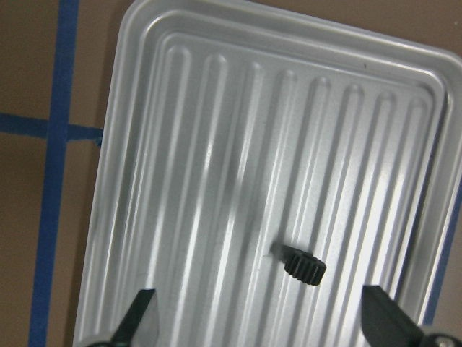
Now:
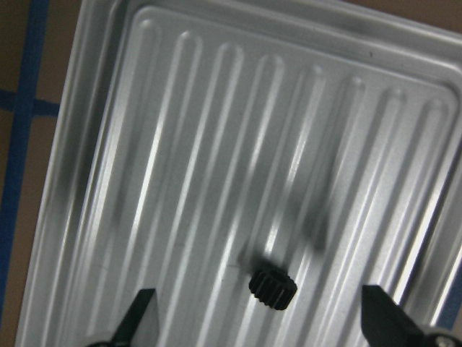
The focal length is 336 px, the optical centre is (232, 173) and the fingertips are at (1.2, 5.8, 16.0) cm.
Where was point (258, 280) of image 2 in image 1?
[294, 262]
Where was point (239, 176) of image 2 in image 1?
[266, 177]
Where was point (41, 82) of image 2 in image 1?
[73, 108]
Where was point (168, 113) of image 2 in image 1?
[200, 127]
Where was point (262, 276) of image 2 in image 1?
[297, 258]
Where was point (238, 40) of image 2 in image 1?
[258, 59]
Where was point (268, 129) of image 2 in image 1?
[288, 134]
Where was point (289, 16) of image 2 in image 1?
[298, 37]
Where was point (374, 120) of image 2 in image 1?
[372, 119]
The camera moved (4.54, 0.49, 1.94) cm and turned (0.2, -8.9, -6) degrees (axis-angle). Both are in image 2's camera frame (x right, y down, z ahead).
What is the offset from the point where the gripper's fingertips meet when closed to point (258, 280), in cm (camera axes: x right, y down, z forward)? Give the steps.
In image 1: (294, 262)
Lens distortion: small
With the camera's turn undone = (294, 262) rotated by (-0.2, 8.9, 6) degrees = (340, 276)
Parallax in x = 340 - 258 = 82 px
Pixels from centre = 340 - 232 = 108 px
Depth = (focal length · move right - pixels from centre · move ahead) / parallax = (336 · 4.54 - 108 · 1.94) / 82 = (1525.44 - 209.52) / 82 = 1315.92 / 82 = 16.0 cm
Right of the camera = (x - centre x) · depth / focal length = (258 - 232) · 16.0 / 336 = 1.2 cm
Down from the camera = (y - centre y) · depth / focal length = (280 - 173) · 16.0 / 336 = 5.1 cm
Offset = (right, down, depth) - fingertips = (1.2, 5.1, 16.0) - (1.2, 5.8, 16.0) = (0.0, -0.7, 0.0) cm
Is that point where the fingertips would close? yes
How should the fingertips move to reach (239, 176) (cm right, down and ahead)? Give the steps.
In image 1: (266, 177)
Lens distortion: small
With the camera's turn undone = (266, 177) rotated by (-0.2, 8.9, 6) degrees = (319, 185)
Parallax in x = 319 - 239 = 80 px
Pixels from centre = 319 - 232 = 87 px
Depth = (focal length · move right - pixels from centre · move ahead) / parallax = (336 · 4.54 - 87 · 1.94) / 80 = (1525.44 - 168.78) / 80 = 1356.66 / 80 = 17.0 cm
Right of the camera = (x - centre x) · depth / focal length = (239 - 232) · 17.0 / 336 = 0.4 cm
Down from the camera = (y - centre y) · depth / focal length = (176 - 173) · 17.0 / 336 = 0.2 cm
Offset = (right, down, depth) - fingertips = (0.4, 0.2, 17.0) - (1.2, 5.8, 16.0) = (-0.8, -5.6, 1.0) cm
Is that point where the fingertips would close? no
